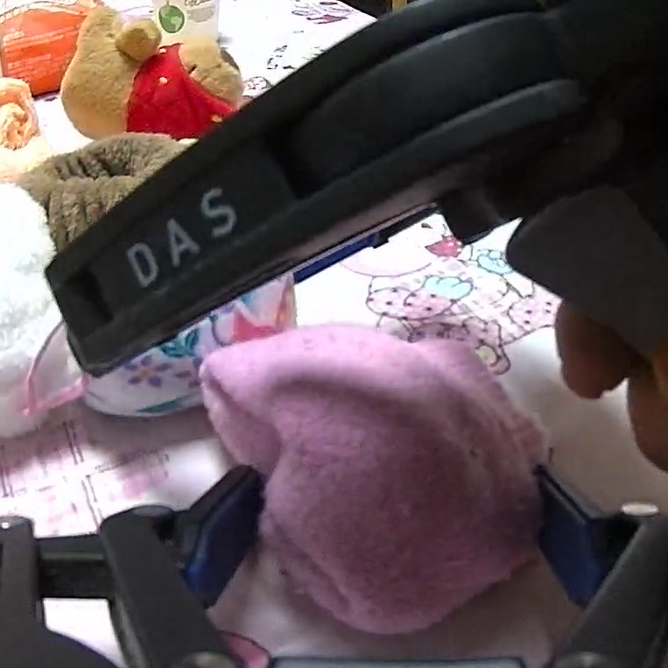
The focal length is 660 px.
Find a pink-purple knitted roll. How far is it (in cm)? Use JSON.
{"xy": [397, 457], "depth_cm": 11.5}
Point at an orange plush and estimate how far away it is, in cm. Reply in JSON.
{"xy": [125, 82], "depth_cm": 28.3}
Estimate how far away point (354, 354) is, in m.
0.128
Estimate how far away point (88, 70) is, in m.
0.280
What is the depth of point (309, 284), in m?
0.237
